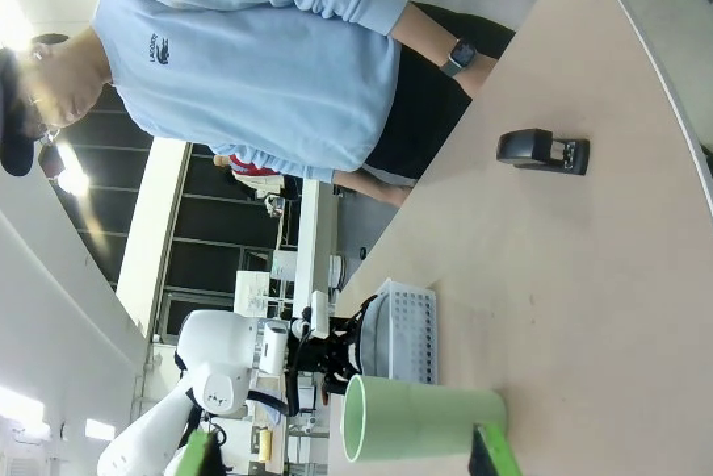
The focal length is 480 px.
Question: Let me know the depth of the green cup at (419, 420). No need to be exact. Don't use digits.
Answer: forty-three centimetres

Question: is the green cup at (419, 420) thinner than 20 centimetres across
Answer: yes

Question: what length is the green cup at (419, 420)
No need to be exact. Don't use digits.
Answer: eighteen centimetres

Question: How far is the stapler at (541, 150) located from the green cup at (419, 420)? No need to be exact. Don't use digits.
Answer: twenty-seven centimetres

